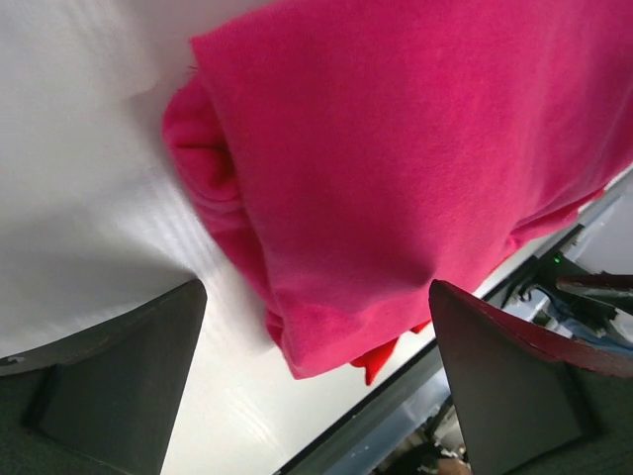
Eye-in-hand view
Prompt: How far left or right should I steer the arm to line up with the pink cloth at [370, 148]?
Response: 1.6 centimeters right

